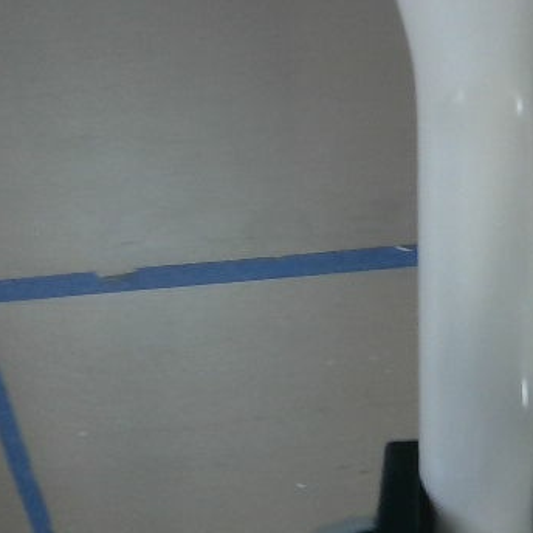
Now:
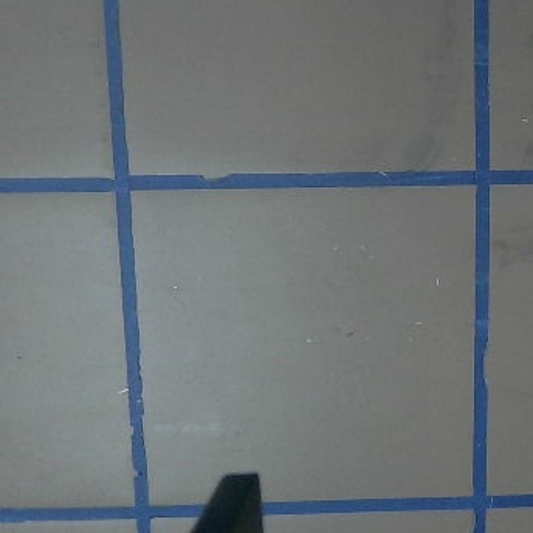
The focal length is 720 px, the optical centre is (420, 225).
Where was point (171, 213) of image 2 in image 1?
[52, 332]
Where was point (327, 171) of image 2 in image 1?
[306, 251]
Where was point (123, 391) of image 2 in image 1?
out of view
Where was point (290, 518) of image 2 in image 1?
out of view
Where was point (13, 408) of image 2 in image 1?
out of view
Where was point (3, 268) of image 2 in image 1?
out of view
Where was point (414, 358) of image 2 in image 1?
hidden
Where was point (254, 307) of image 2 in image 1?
[213, 450]
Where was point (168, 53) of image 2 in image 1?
out of view
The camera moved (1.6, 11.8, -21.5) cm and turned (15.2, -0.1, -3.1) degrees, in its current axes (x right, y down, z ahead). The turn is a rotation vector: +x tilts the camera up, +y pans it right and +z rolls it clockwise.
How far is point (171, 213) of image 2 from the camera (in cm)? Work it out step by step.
Match in image 1: (52, 332)
Lens distortion: small
Without the rotation = (52, 332) rotated by (-15.2, 0.1, 3.1) degrees = (15, 518)
Disparity in y = 518 − 213 = 305 px
Pixels from centre = 518 − 225 = 293 px
Depth = (focal length × move down − pixels from centre × move ahead) ÷ disparity = (720 × 11.8 − 293 × (-21.5)) ÷ 305 = (8496 − (-6299.5)) ÷ 305 = 14795.5 ÷ 305 = 48.5 cm
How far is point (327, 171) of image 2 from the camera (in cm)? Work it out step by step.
Match in image 1: (306, 251)
Lens distortion: small
Without the rotation = (306, 251) rotated by (-15.2, 0.1, 3.1) degrees = (296, 442)
Disparity in y = 442 − 171 = 271 px
Pixels from centre = 442 − 225 = 217 px
Depth = (focal length × move down − pixels from centre × move ahead) ÷ disparity = (720 × 11.8 − 217 × (-21.5)) ÷ 271 = (8496 − (-4665.5)) ÷ 271 = 13161.5 ÷ 271 = 48.6 cm
